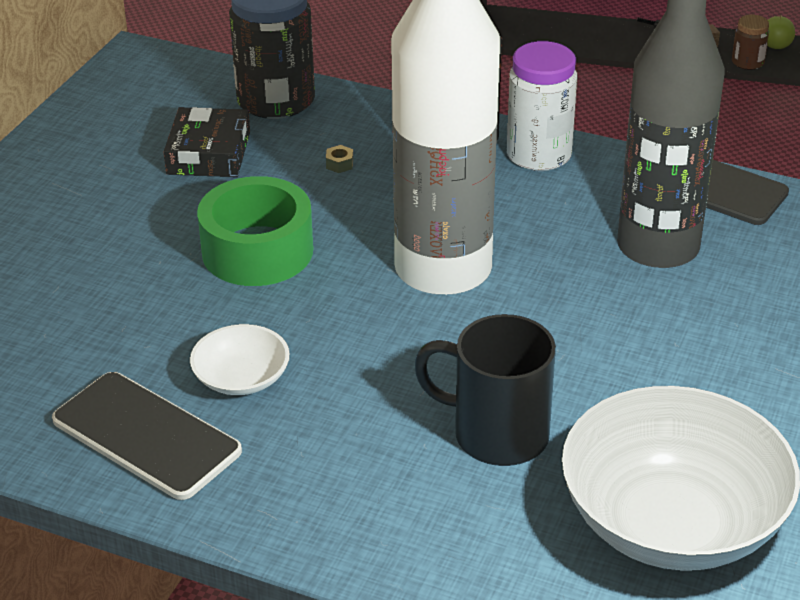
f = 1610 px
Q1. Along the viewing direction, how far away is the phone @ column 147, row 435?
A1. Around 1.27m

Q2. Which of these is closer to the viewer: the surface at column 296, row 521 or the nut @ column 339, row 159?
A2. The surface at column 296, row 521

Q3. Does the surface at column 762, row 455 appear deeper in the image than the surface at column 34, row 215?
A3. No

Q4. In this picture, how far from the camera is the box @ column 207, row 142?
A4. Around 1.56m

